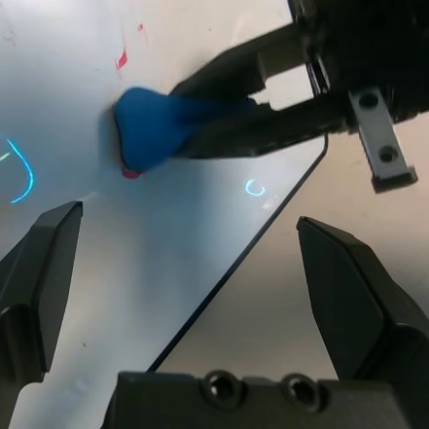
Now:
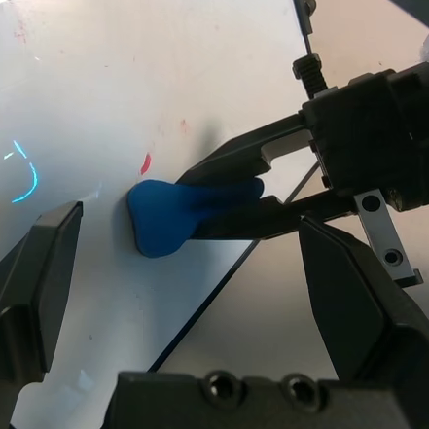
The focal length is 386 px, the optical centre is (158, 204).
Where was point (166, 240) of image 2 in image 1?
moved
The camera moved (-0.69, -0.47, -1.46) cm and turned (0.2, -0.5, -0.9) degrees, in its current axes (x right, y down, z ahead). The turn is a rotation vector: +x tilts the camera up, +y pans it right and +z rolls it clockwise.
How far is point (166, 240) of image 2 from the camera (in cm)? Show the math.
Same point in image 1: it moved, so can't triangulate
Estimated depth ≈ 20.7 cm
